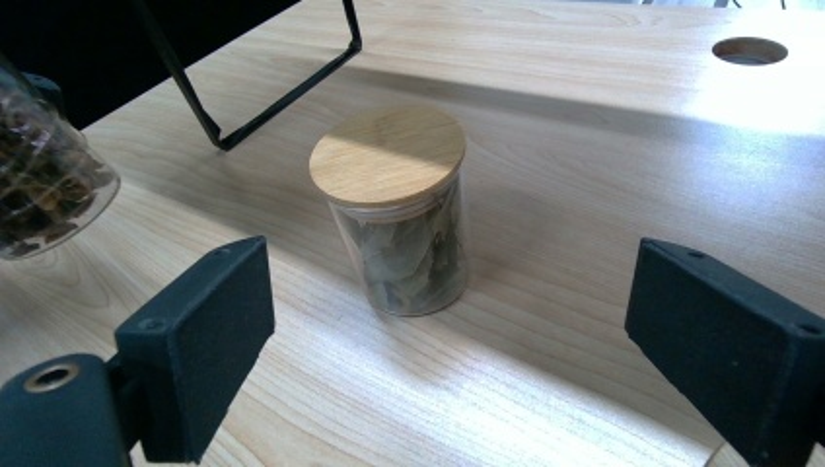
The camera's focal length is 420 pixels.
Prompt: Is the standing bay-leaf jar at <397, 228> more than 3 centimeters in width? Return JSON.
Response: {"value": true}

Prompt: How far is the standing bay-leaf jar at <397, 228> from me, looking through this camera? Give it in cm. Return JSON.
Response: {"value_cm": 17.5}

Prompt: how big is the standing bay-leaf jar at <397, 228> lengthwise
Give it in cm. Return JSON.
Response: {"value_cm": 10.2}

